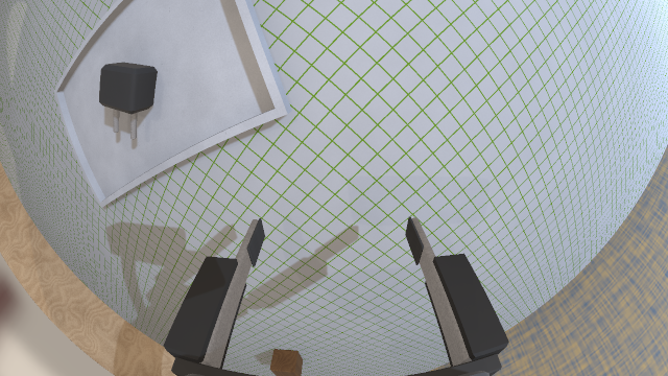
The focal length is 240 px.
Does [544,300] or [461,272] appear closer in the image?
[461,272]

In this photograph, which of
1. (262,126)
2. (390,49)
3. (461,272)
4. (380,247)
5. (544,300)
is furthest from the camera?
(544,300)

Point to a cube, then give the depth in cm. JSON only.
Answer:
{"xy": [286, 362], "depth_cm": 22.1}

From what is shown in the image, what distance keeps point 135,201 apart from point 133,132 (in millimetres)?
74

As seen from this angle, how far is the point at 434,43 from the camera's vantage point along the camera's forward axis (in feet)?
0.321

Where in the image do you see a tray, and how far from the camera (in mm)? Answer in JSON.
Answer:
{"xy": [186, 92], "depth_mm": 109}

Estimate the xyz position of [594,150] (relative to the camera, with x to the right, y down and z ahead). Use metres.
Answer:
(0.223, -0.032, 0.113)

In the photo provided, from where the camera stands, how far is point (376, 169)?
131 millimetres

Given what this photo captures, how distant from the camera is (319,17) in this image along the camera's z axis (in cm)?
9.5

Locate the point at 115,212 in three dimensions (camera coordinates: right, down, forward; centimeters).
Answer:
(-20.5, 2.3, 15.6)

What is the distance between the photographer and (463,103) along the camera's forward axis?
0.365 ft

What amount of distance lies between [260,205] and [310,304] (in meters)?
0.104

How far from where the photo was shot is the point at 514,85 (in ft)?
0.337

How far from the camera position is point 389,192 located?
13.7 centimetres

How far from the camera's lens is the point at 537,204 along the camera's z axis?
0.138 meters

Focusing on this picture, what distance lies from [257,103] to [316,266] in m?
0.117

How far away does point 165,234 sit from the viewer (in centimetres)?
16.1

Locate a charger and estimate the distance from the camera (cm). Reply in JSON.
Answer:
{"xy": [127, 90], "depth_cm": 8.6}

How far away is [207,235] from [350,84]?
0.143 metres

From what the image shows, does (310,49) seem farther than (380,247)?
No
